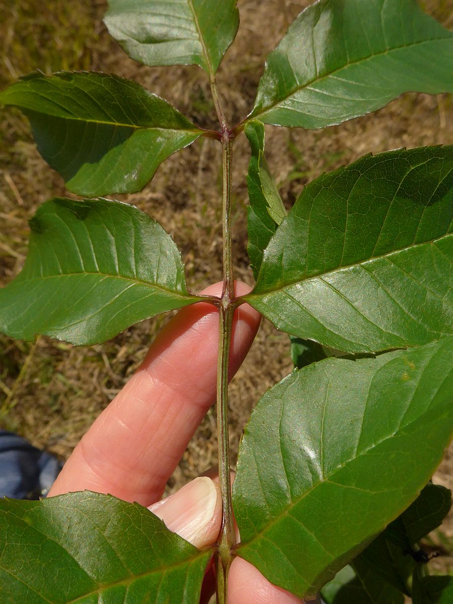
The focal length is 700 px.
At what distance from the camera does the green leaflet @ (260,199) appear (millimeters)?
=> 153
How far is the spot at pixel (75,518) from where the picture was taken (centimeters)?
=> 13.7
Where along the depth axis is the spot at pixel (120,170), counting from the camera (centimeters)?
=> 16.7
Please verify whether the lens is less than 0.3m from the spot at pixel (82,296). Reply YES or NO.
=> YES
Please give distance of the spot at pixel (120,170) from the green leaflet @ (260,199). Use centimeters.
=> 3.6
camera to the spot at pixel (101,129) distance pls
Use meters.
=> 0.166
